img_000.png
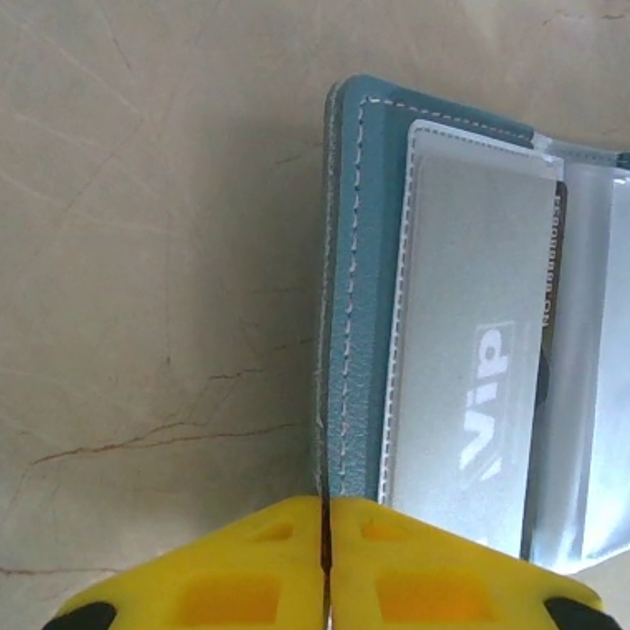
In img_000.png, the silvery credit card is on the right.
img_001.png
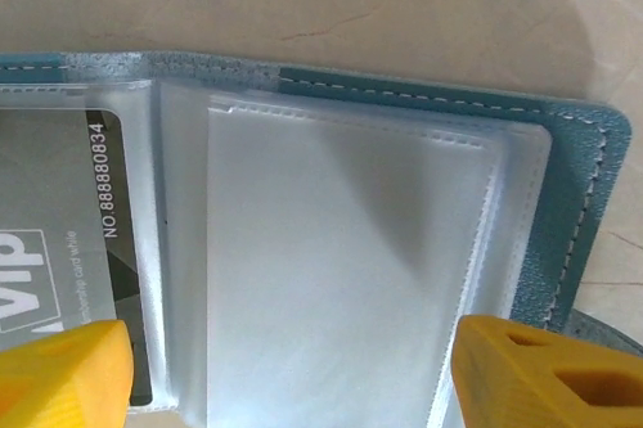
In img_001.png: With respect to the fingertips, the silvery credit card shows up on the left side of the frame.
